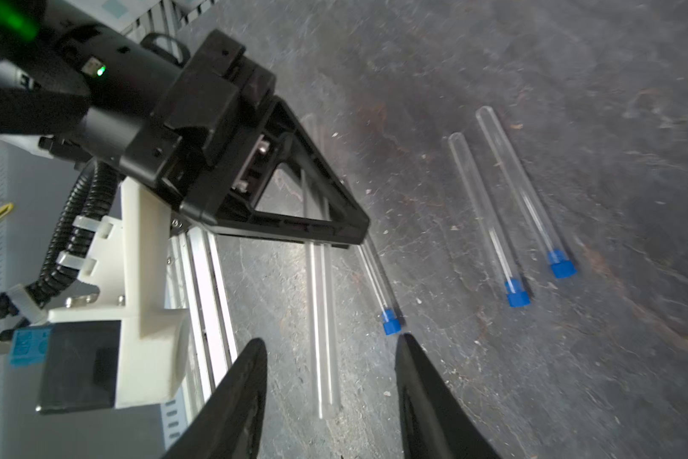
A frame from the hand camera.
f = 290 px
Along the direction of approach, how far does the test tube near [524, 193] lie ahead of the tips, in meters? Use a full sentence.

Along where the gripper points, the separation between its tips and the test tube near [524, 193] is 0.182 meters.

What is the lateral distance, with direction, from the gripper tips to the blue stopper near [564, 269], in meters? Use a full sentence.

The side-to-side move that centers the gripper on the blue stopper near [564, 269] is 0.199 meters to the right.

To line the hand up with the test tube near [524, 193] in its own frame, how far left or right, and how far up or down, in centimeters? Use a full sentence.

To line the gripper up with the test tube near [524, 193] in its own frame, it should move 18.5 centimeters to the right and 2.8 centimeters down.

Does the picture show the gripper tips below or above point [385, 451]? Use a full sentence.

In the picture, the gripper tips are above point [385, 451].

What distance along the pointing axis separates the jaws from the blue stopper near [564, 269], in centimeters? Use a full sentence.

The approach depth from the fingertips to the blue stopper near [564, 269] is about 12.9 centimeters.

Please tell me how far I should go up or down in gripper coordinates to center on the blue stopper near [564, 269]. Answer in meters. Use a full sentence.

The gripper's vertical error to the blue stopper near [564, 269], expressed in its own frame, is 0.069 meters down.

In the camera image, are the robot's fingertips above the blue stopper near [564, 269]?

No.

